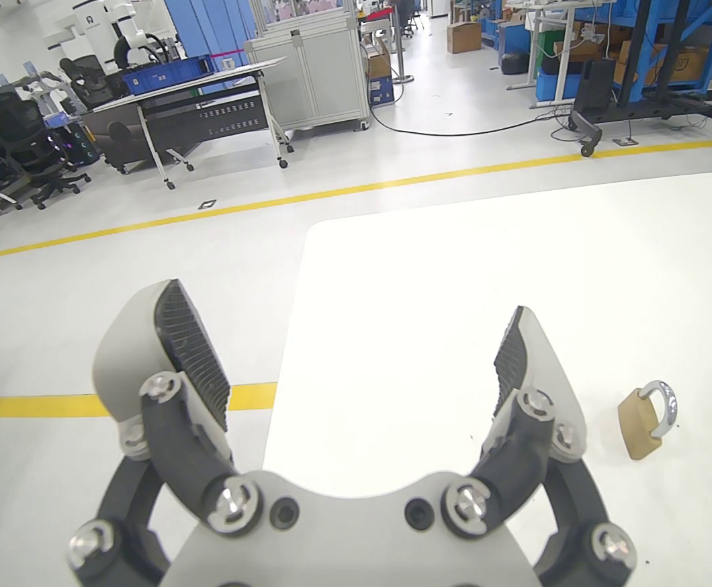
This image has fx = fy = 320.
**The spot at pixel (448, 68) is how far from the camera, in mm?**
4162 mm

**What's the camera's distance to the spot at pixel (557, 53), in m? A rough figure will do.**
2.57 m

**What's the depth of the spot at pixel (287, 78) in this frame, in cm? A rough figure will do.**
276 cm

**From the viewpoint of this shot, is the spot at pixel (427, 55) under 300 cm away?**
no

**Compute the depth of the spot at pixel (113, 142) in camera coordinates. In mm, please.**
3238 mm

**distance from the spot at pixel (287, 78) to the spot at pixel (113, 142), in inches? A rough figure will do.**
80 in

